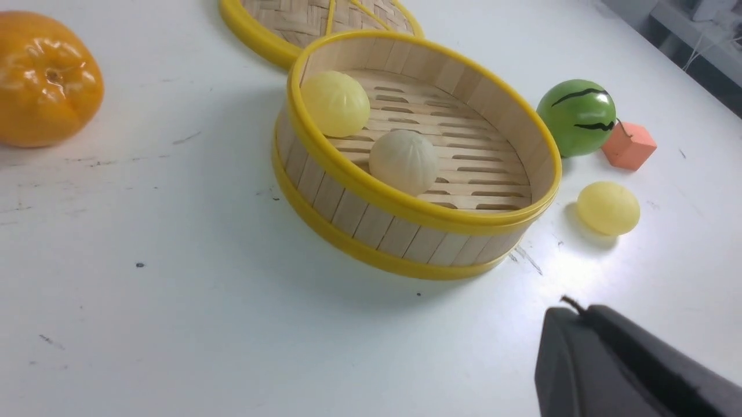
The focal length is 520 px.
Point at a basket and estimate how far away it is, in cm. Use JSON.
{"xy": [439, 235], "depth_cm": 34.4}
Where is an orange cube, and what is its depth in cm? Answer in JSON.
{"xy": [629, 146], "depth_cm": 56.0}
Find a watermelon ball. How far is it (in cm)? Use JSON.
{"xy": [575, 109], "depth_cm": 50.9}
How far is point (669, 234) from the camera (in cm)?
52.9
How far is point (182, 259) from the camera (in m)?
0.318
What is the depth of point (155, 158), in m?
0.364
